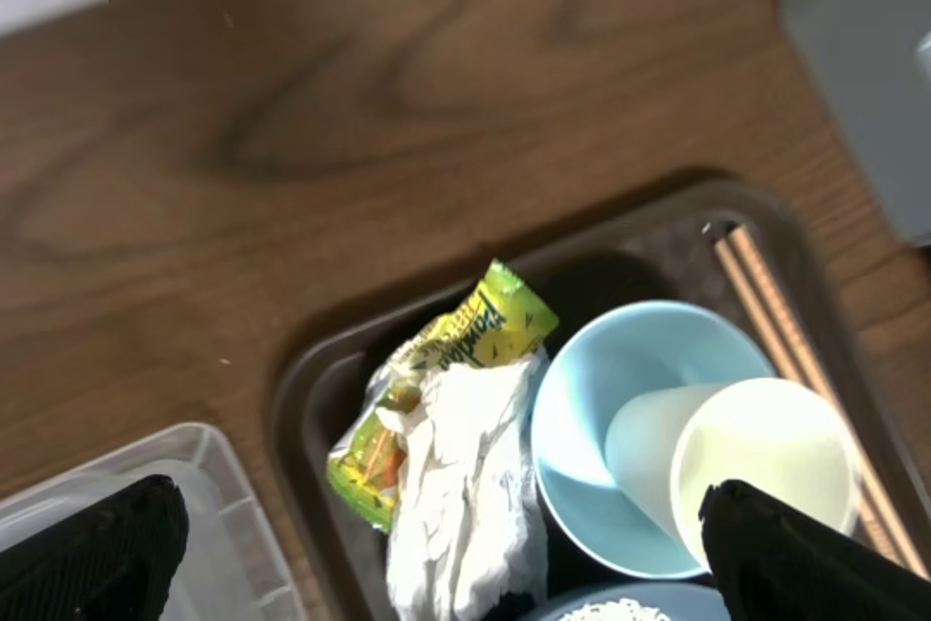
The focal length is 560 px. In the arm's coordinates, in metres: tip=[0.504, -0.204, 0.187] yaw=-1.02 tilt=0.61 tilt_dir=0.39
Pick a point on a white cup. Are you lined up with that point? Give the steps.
White cup: pixel (756, 432)
Going straight down, the gripper lands at: (402, 439)
Offset right in the image ~ 0.134 m
Offset up in the image ~ 0.006 m
Image right, in the arm's axes = (cos(yaw), sin(yaw)) = (cos(-1.02), sin(-1.02)) = (0.523, -0.852)
Image up, in the arm's axes = (-sin(yaw), cos(yaw)) = (0.852, 0.523)
Move = offset right * image right + offset up * image up = 0.134 * (0.523, -0.852) + 0.006 * (0.852, 0.523) = (0.075, -0.111) m
Goal = tip + move = (0.504, -0.204) + (0.075, -0.111) = (0.579, -0.315) m
Length of the move = sqrt(0.075**2 + (-0.111)**2) = 0.134 m
Lined up (within 0.02 m)? 0.134 >= 0.02, so no
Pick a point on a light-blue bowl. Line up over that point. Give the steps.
Light-blue bowl: pixel (656, 345)
Going straight down, the gripper lands at: (402, 439)
Offset right in the image ~ 0.127 m
Offset up in the image ~ 0.045 m
Image right, in the arm's axes = (cos(yaw), sin(yaw)) = (cos(-1.02), sin(-1.02)) = (0.523, -0.852)
Image up, in the arm's axes = (-sin(yaw), cos(yaw)) = (0.852, 0.523)
Move = offset right * image right + offset up * image up = 0.127 * (0.523, -0.852) + 0.045 * (0.852, 0.523) = (0.105, -0.085) m
Goal = tip + move = (0.504, -0.204) + (0.105, -0.085) = (0.609, -0.289) m
Length of the move = sqrt(0.105**2 + (-0.085)**2) = 0.135 m
Lined up already (within 0.02 m)? 0.135 >= 0.02, so no
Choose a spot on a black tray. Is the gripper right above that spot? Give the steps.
Black tray: pixel (640, 257)
Going straight down, the gripper lands at: (402, 439)
Offset right in the image ~ 0.127 m
Offset up in the image ~ 0.094 m
Image right, in the arm's axes = (cos(yaw), sin(yaw)) = (cos(-1.02), sin(-1.02)) = (0.523, -0.852)
Image up, in the arm's axes = (-sin(yaw), cos(yaw)) = (0.852, 0.523)
Move = offset right * image right + offset up * image up = 0.127 * (0.523, -0.852) + 0.094 * (0.852, 0.523) = (0.147, -0.059) m
Goal = tip + move = (0.504, -0.204) + (0.147, -0.059) = (0.651, -0.263) m
Length of the move = sqrt(0.147**2 + (-0.059)**2) = 0.158 m
Lined up (within 0.02 m)? 0.158 >= 0.02, so no
